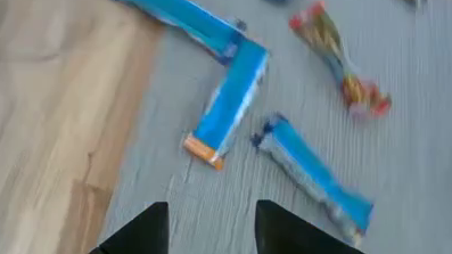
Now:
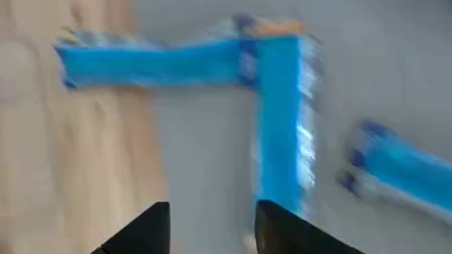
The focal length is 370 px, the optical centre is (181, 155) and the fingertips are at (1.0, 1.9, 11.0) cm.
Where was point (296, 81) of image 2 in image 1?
[256, 68]
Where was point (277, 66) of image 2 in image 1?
[249, 57]
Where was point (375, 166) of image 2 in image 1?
[276, 135]
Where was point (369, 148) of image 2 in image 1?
[277, 123]
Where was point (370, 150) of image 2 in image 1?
[277, 124]
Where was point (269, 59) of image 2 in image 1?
[245, 52]
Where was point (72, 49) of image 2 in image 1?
out of view
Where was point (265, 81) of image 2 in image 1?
[237, 62]
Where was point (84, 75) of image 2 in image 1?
out of view
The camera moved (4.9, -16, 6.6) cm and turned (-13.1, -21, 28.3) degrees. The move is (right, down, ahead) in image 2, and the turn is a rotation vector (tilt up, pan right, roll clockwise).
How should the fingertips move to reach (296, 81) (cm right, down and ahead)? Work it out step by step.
Match in image 1: (256, 68)
Lens distortion: small
With the camera's turn undone = (256, 68) rotated by (13.1, 21, -28.3) degrees = (336, -116)
Disparity in y = -116 − 81 = -197 px
Pixels from centre = -116 − 155 = -271 px
Depth = (focal length × move down − pixels from centre × move ahead) / disparity = (370 × (-16) − (-271) × 6.6) / (-197) = (-5920 − (-1788.6)) / (-197) = -4131.4 / (-197) = 21.0 cm
Right of the camera = (x − centre x) × depth / focal length = (296 − 181) × 21.0 / 370 = 6.5 cm
Down from the camera = (y − centre y) × depth / focal length = (81 − 155) × 21.0 / 370 = -4.2 cm
From the fingertips = (right, down, depth) − fingertips = (6.5, -4.2, 21.0) − (1.0, 1.9, 11.0) = (5.5, -6.1, 10.0) cm
Between the fingers? no
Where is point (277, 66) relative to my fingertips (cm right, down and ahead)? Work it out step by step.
Match in image 1: (249, 57)
Lens distortion: small
With the camera's turn undone = (249, 57) rotated by (13.1, 21, -28.3) degrees = (321, -123)
Disparity in y = -123 − 66 = -189 px
Pixels from centre = -123 − 155 = -278 px
Depth = (focal length × move down − pixels from centre × move ahead) / disparity = (370 × (-16) − (-278) × 6.6) / (-189) = (-5920 − (-1834.8)) / (-189) = -4085.2 / (-189) = 21.6 cm
Right of the camera = (x − centre x) × depth / focal length = (277 − 181) × 21.6 / 370 = 5.6 cm
Down from the camera = (y − centre y) × depth / focal length = (66 − 155) × 21.6 / 370 = -5.2 cm
From the fingertips = (right, down, depth) − fingertips = (5.6, -5.2, 21.6) − (1.0, 1.9, 11.0) = (4.6, -7.1, 10.6) cm
Between the fingers? no
